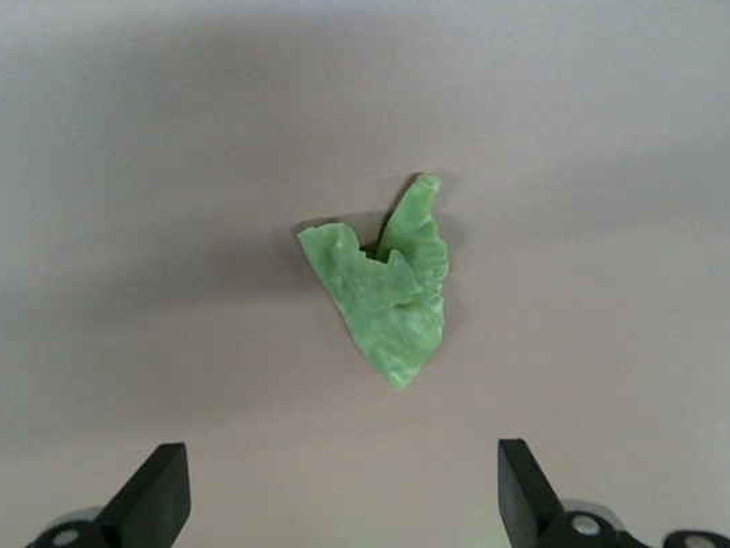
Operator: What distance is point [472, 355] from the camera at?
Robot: 13.2 in
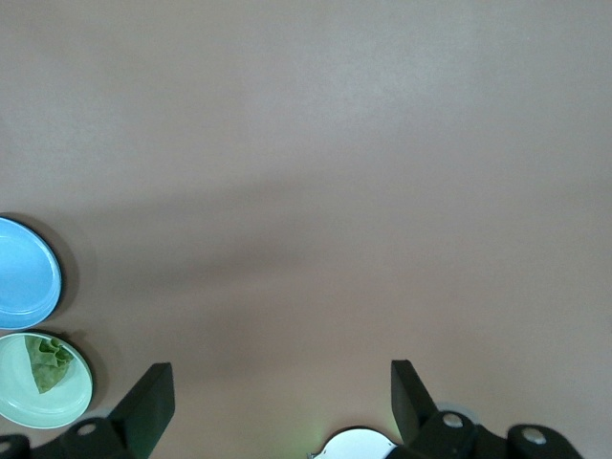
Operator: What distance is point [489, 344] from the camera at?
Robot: 25.5 in
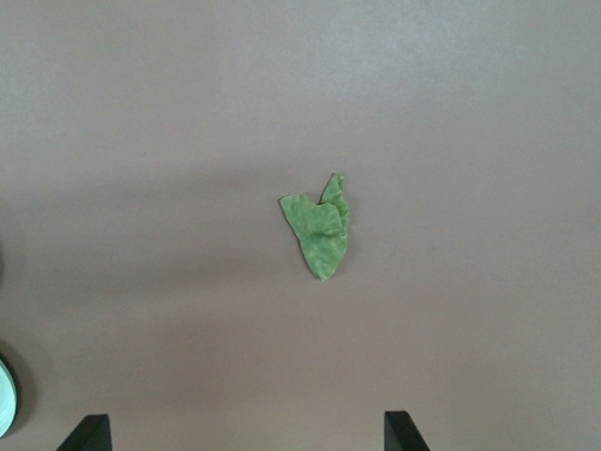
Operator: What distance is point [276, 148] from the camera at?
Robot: 22.3 in
